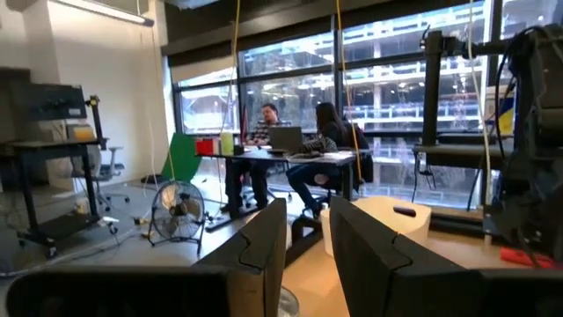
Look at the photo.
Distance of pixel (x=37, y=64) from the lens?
~3.92 m
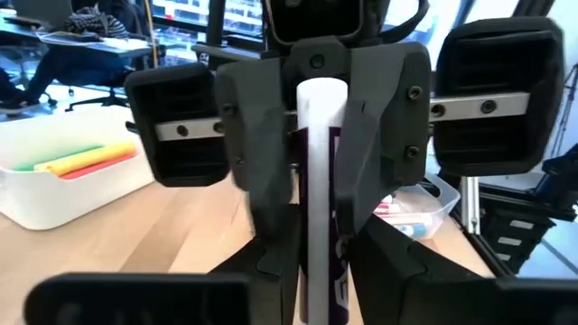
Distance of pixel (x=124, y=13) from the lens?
~1.99 m
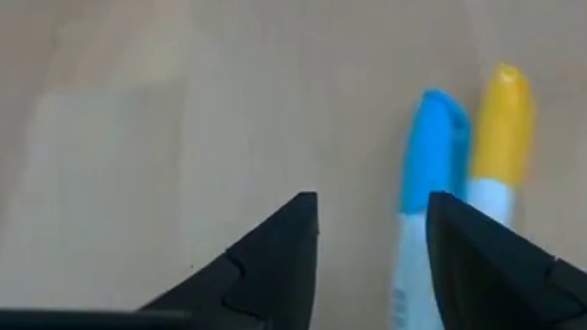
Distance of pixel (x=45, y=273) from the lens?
~0.13 m
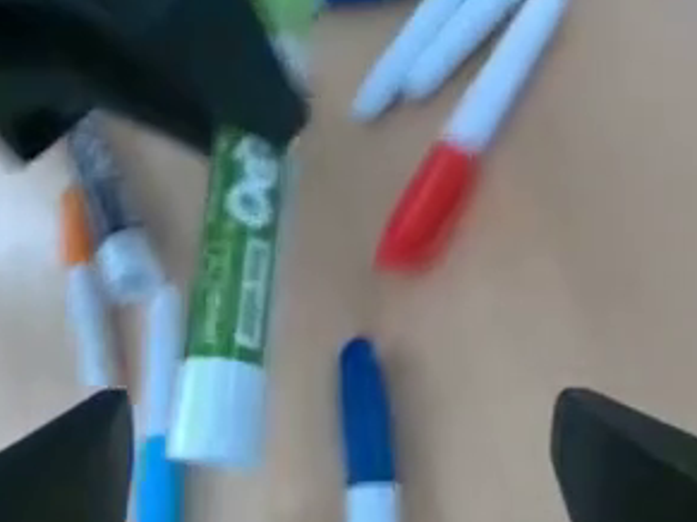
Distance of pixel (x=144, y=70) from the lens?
~0.18 m
